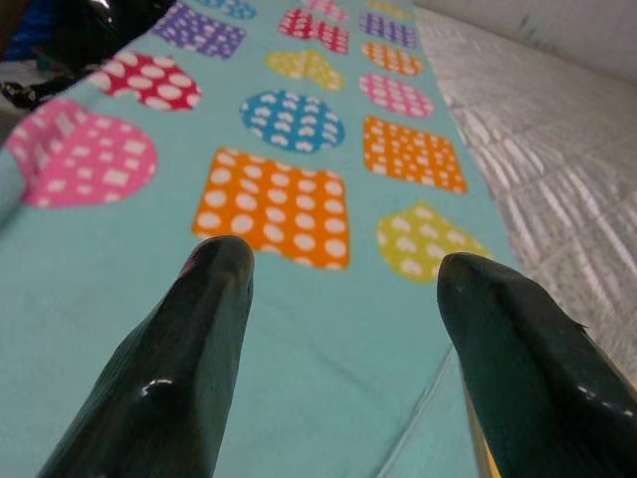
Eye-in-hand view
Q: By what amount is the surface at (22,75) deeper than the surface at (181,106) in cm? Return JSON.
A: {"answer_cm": 56.4}
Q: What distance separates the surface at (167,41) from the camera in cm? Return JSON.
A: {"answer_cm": 54.5}
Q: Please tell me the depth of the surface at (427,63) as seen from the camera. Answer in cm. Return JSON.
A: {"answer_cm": 80.9}
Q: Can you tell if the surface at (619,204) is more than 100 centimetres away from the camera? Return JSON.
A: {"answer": false}
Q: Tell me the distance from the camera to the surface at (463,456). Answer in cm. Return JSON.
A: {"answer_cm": 24.3}
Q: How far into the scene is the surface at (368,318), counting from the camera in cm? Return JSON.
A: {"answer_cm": 31.0}
